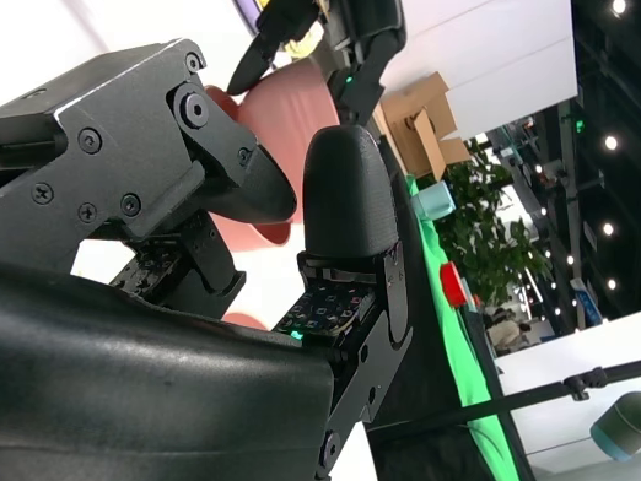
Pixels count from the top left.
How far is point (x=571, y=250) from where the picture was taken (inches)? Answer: The camera is 176.9in from point (x=571, y=250).
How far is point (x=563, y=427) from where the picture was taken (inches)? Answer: The camera is 75.8in from point (x=563, y=427).
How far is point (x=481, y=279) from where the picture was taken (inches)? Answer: The camera is 142.2in from point (x=481, y=279).
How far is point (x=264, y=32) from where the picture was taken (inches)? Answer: The camera is 12.5in from point (x=264, y=32).
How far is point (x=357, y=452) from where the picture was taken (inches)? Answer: The camera is 20.3in from point (x=357, y=452).
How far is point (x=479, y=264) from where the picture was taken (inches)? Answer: The camera is 141.8in from point (x=479, y=264).
